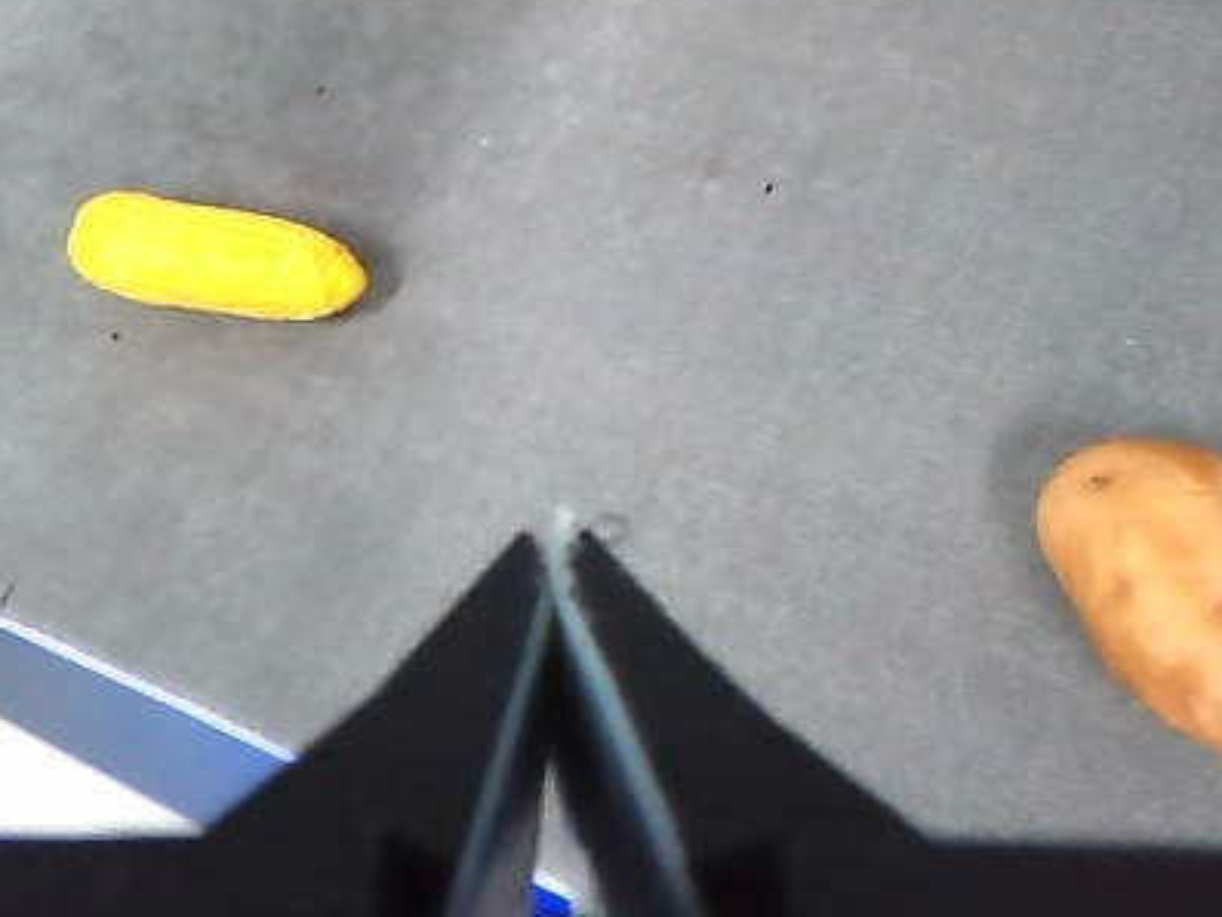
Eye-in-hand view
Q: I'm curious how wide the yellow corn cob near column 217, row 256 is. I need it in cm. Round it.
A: 4 cm
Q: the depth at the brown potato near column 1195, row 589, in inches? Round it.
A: 14 in
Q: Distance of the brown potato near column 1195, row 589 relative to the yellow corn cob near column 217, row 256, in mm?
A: 358 mm
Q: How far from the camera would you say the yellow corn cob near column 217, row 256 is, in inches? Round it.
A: 21 in
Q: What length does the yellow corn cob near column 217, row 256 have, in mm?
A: 130 mm
